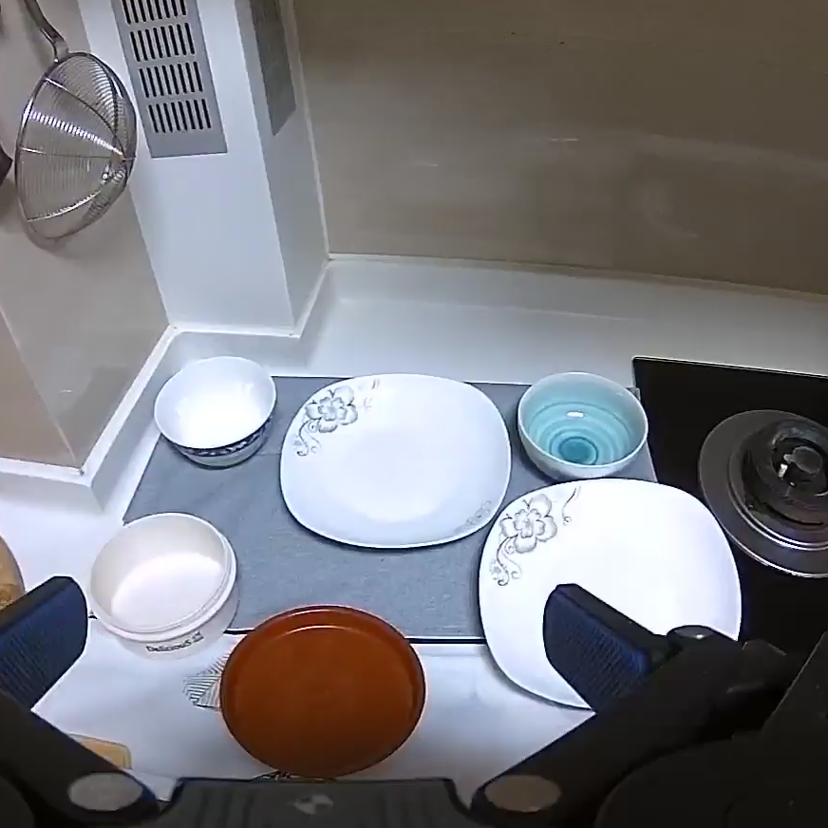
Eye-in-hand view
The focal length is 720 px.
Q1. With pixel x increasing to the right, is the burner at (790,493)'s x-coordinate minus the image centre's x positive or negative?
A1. positive

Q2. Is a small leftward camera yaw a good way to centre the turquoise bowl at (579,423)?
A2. no

